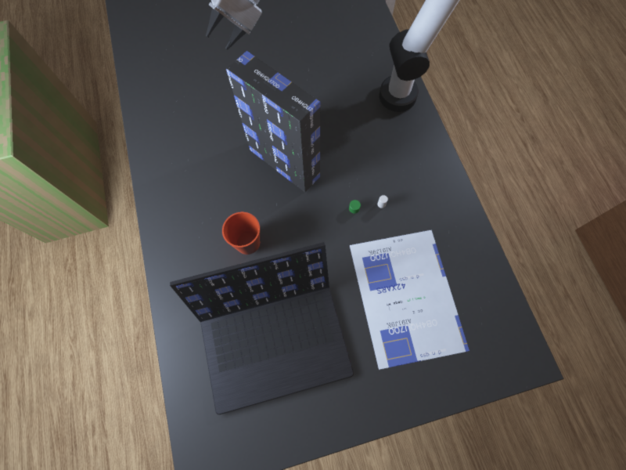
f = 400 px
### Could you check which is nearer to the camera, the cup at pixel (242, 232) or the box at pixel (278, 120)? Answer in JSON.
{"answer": "box"}

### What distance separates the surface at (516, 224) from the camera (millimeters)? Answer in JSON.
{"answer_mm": 1874}

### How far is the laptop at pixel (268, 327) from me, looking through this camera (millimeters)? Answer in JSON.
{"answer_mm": 919}

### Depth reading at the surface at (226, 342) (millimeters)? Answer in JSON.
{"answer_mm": 909}

